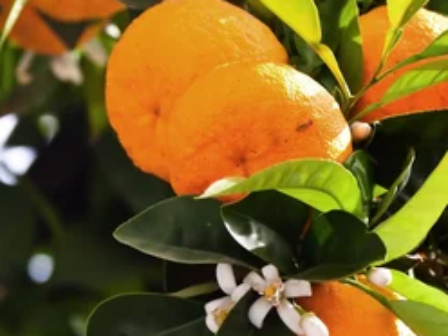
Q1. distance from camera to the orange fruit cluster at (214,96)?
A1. The camera is separated from the orange fruit cluster at (214,96) by 85 centimeters.

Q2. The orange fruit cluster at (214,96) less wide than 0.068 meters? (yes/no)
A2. no

